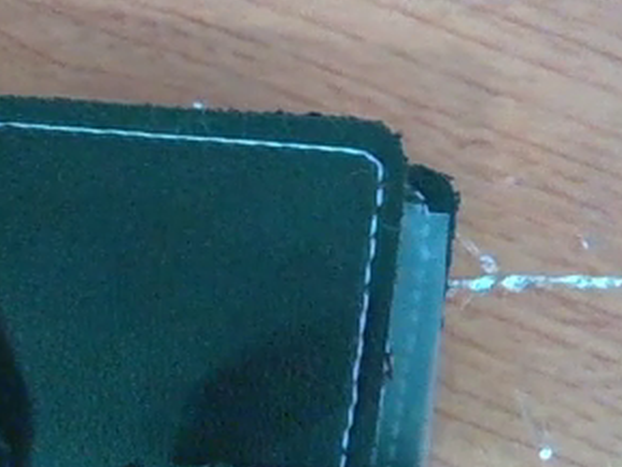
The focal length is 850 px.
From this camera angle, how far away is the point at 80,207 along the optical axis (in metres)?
0.100

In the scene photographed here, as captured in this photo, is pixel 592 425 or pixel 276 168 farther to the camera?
pixel 592 425

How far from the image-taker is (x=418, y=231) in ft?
0.337

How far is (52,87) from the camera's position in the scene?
0.115m

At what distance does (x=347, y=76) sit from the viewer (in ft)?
0.381

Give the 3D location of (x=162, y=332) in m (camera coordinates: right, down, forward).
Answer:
(-0.018, 0.012, 0.101)

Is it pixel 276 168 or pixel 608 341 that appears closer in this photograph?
pixel 276 168

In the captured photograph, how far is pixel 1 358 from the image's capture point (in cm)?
10.3

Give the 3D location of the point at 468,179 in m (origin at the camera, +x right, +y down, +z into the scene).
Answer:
(0.020, -0.007, 0.117)

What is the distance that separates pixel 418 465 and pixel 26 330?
0.051 m

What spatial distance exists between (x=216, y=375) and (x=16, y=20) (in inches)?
2.28

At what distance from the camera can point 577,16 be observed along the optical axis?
11.6 cm

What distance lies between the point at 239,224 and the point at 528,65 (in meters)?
0.045

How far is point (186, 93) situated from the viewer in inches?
4.56

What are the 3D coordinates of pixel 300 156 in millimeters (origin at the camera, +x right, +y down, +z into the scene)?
(-1, -9, 99)

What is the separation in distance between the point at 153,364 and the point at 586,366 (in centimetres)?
5.8

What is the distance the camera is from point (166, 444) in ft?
0.339

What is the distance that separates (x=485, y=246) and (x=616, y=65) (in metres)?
0.029

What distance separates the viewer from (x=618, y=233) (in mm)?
118

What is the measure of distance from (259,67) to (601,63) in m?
0.044
